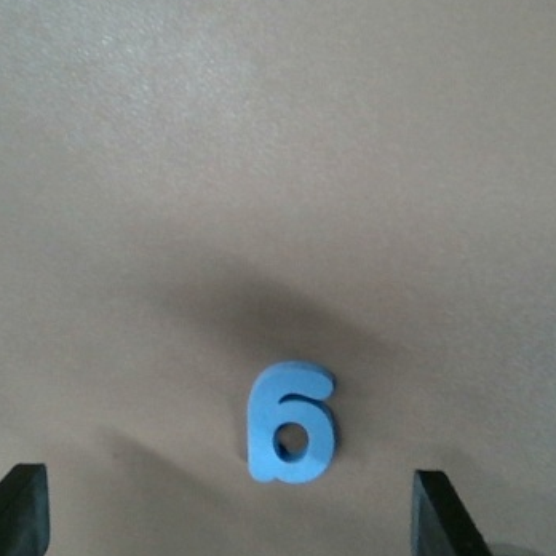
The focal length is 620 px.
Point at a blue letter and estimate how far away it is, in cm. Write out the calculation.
Position in the image: (293, 422)
Opposite edges: (291, 361), (291, 483)
Apparent size = 483 - 361 = 122 px
Real size: about 3.5 cm
Depth = focal length * real size / apparent size = 620 * 3.5 / 122 = 17.8 cm
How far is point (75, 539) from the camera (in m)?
0.186
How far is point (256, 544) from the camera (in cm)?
18.2
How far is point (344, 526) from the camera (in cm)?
17.9
